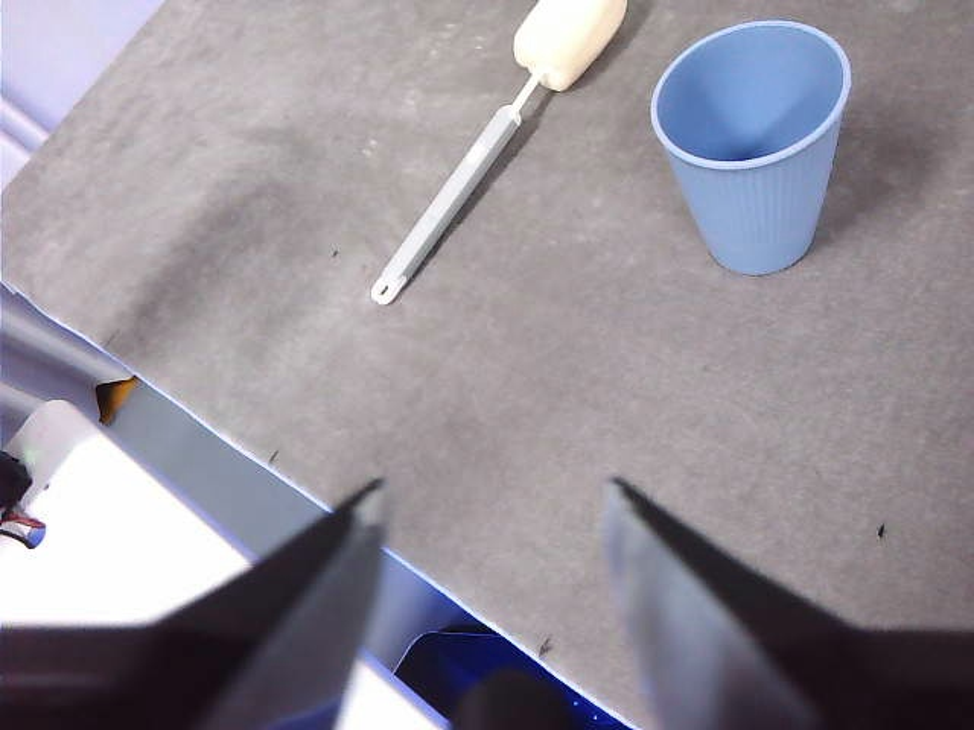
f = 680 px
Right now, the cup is 30.8 cm from the gripper tips.
